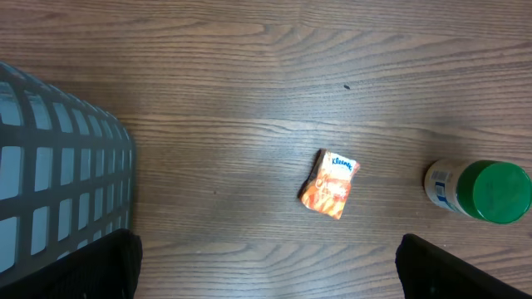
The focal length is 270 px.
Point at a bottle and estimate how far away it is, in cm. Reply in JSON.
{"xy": [480, 188], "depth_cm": 27.6}
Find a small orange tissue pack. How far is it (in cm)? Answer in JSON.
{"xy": [327, 188], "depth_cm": 32.4}
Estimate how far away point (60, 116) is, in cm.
17.6
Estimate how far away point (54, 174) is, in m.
0.167
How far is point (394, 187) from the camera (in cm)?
35.9
